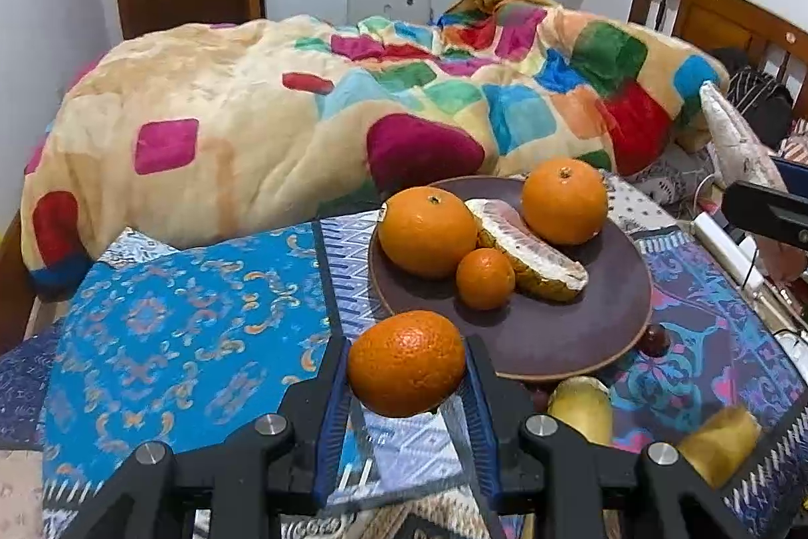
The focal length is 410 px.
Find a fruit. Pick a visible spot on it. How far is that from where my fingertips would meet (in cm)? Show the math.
Where the fingertips would meet: at (407, 351), depth ≈ 13.1 cm
Fruit: at (408, 360), depth ≈ 9.7 cm
Ahead = object depth − fingertip depth = 9.7 − 13.1 = -3.4 cm
Right of the fingertips ≈ 0.0 cm
Down from the fingertips ≈ -0.7 cm
Distance = √(ahead² + right² + down²) = √((-3.4)² + 0.0² + (-0.7)²) = 3.5 cm
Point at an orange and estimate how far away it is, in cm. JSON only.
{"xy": [563, 195], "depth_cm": 26.4}
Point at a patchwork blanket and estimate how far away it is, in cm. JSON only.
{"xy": [198, 135], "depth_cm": 45.5}
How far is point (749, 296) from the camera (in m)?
0.494
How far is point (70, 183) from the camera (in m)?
0.425
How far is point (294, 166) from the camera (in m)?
0.456
